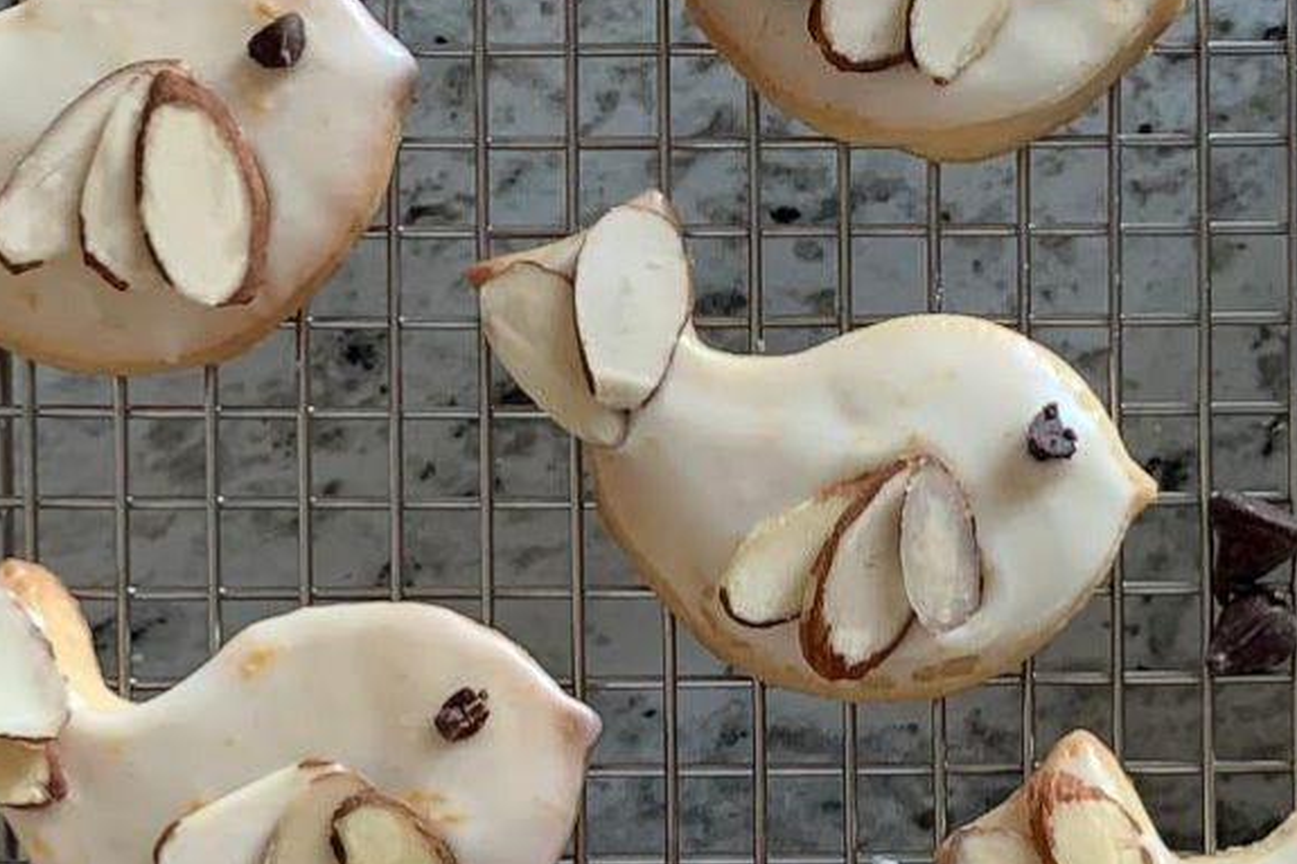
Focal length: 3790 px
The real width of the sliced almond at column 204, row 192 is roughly 12 mm.
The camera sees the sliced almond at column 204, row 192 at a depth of 357 mm.
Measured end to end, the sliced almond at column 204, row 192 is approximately 23 mm.
